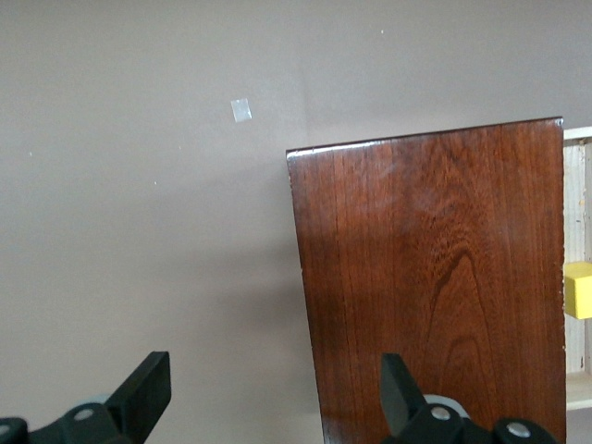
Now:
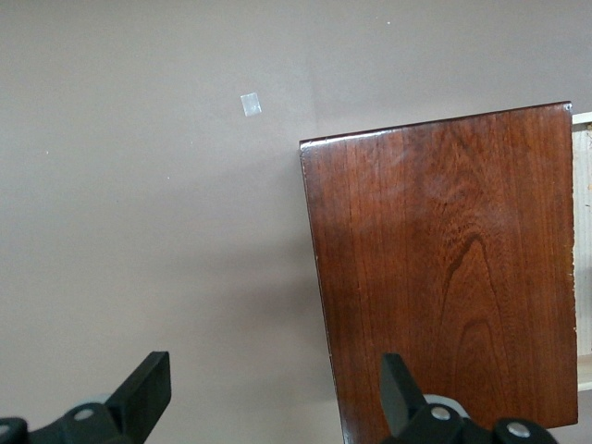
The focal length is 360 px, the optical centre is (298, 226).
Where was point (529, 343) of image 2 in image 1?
[518, 362]
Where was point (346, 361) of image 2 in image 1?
[330, 377]
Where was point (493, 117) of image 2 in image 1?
[484, 130]
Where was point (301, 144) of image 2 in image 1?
[287, 154]
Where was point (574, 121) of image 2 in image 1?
[566, 136]
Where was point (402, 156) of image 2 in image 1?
[391, 168]
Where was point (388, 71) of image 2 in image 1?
[380, 80]
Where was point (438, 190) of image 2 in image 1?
[427, 203]
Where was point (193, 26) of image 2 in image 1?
[184, 29]
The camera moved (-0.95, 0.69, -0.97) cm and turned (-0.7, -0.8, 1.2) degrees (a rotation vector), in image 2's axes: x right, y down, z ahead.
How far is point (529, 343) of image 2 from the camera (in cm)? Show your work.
In image 1: (518, 362)
Lens distortion: small
Corrected for the turn = (518, 362) rotated by (0.7, 0.8, -1.2) degrees = (527, 353)
Disparity in y = 353 - 343 = 10 px
Pixels from centre = 353 - 226 = 127 px
Depth = (focal length · move down - pixels from centre · move ahead) / disparity = (360 · 0.69 - 127 · (-0.97)) / 10 = (248.4 - (-123.19)) / 10 = 371.59 / 10 = 37.2 cm
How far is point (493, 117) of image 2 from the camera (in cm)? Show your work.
In image 1: (484, 130)
Lens distortion: small
Corrected for the turn = (484, 130) rotated by (0.7, 0.8, -1.2) degrees = (489, 121)
Disparity in x = 489 - 493 = -4 px, too small to triangulate
Depth ≈ 33.0 cm
